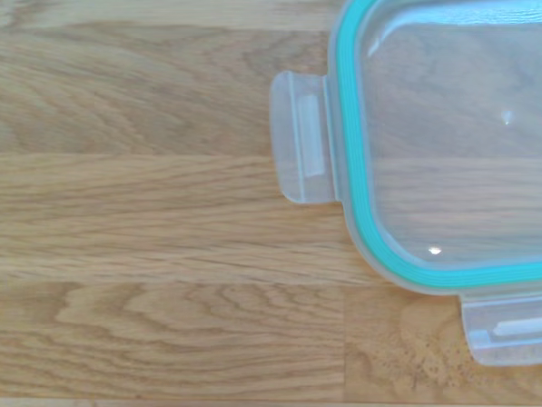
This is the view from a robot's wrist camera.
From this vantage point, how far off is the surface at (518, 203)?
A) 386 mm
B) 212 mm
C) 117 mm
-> B) 212 mm
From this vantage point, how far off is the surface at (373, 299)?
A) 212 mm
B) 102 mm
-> A) 212 mm
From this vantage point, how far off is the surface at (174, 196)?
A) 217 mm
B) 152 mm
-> A) 217 mm
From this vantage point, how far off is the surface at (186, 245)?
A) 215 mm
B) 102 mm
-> A) 215 mm
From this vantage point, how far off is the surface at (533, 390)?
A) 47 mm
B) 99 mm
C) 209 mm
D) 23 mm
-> C) 209 mm
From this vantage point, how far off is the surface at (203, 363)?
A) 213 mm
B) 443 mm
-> A) 213 mm
